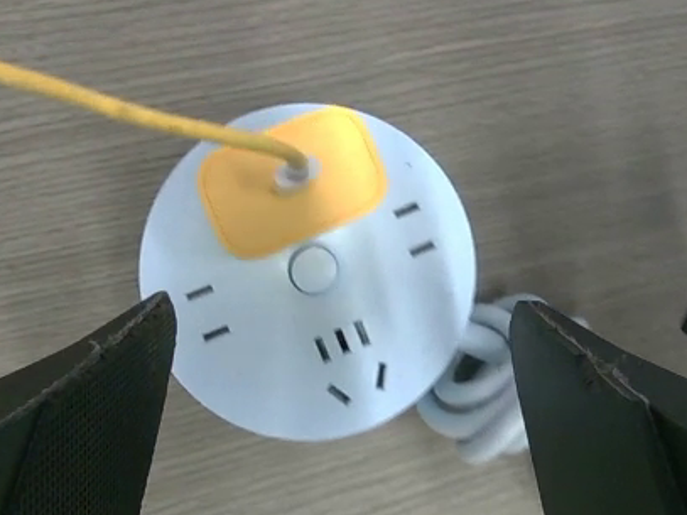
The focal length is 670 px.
How far away does the surface at (x=611, y=414) sit from the point where this was shot? Answer: 9.7 centimeters.
How far away does the surface at (x=681, y=444) sit from the point where this was shot? Answer: 7.7 centimeters.
How far away does the surface at (x=76, y=353) sit from the point where this was shot? Answer: 11.0 centimeters.
How far away does the surface at (x=431, y=382) sit from the point where this was shot? Answer: 20.1 centimeters.
How far away does the surface at (x=0, y=406) sit from the point where this was shot? Answer: 8.8 centimeters.
How far away does the surface at (x=682, y=510) sit from the point where this was shot? Answer: 7.7 centimeters.
